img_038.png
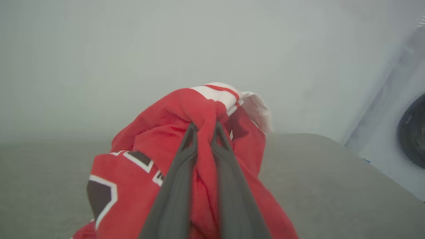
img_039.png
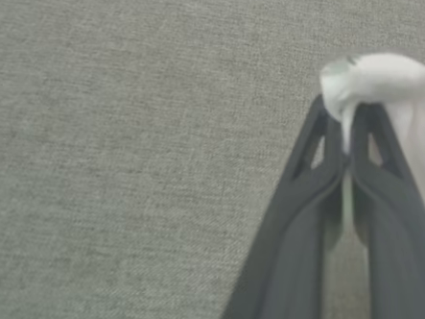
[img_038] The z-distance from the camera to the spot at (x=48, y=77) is 42.4 cm.
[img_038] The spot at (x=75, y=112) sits 48.0 cm from the camera.
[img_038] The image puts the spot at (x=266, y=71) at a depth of 58.5 cm.
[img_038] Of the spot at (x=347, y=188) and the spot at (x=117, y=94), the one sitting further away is the spot at (x=117, y=94).
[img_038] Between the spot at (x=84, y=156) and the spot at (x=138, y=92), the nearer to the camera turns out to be the spot at (x=84, y=156).
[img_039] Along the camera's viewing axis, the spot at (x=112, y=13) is 23.7 cm out.
